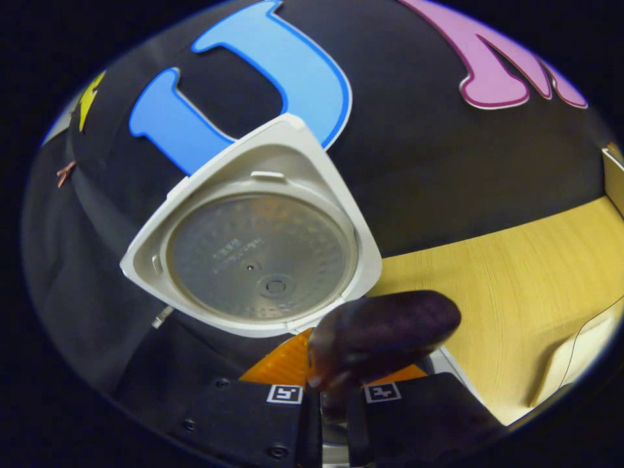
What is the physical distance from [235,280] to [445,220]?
36.4 cm

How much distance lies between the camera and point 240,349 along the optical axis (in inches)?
24.55

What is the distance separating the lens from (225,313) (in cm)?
21.0

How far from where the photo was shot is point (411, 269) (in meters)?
0.443

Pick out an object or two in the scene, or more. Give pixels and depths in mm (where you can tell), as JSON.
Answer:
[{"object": "lid underside", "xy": [260, 260], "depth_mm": 180}, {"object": "spoon bowl", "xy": [384, 335]}]

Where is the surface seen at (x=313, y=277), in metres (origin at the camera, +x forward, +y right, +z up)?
(0.202, 0.001, -0.049)

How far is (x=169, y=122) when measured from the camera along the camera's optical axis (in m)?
0.215

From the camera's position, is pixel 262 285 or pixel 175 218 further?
pixel 262 285

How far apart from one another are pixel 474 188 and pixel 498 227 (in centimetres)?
18.2

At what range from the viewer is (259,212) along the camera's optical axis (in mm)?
153

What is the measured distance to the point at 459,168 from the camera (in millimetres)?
226

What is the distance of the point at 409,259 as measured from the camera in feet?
1.528

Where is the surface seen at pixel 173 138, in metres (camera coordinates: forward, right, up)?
(0.238, -0.216, 0.167)

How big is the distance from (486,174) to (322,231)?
0.278 meters

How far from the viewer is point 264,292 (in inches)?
7.99

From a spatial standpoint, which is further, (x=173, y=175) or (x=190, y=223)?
(x=173, y=175)

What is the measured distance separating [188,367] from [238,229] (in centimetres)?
68.4
